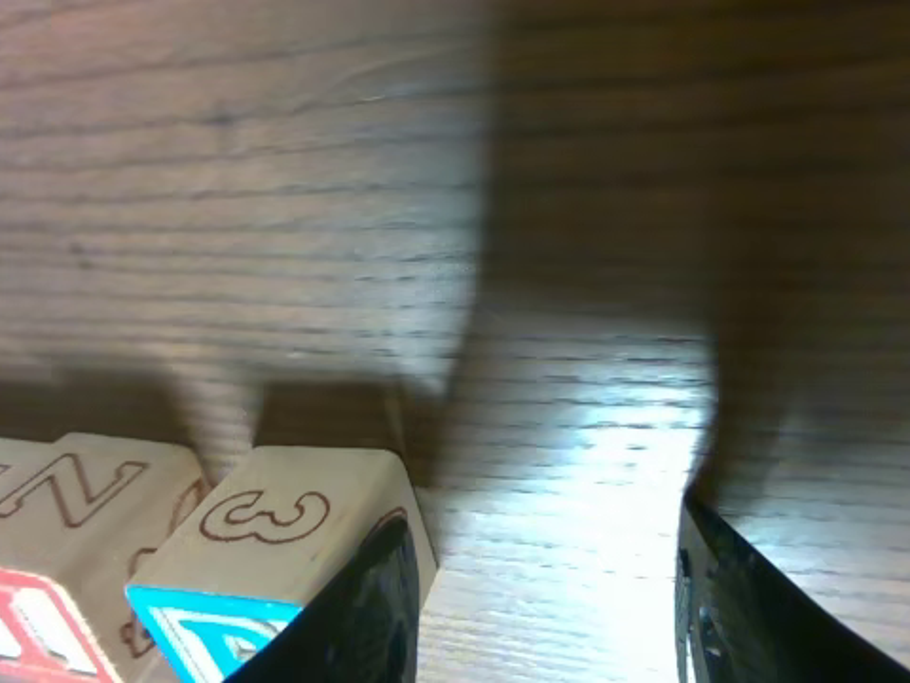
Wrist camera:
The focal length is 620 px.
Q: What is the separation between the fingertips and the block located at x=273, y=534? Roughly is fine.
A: 38 mm
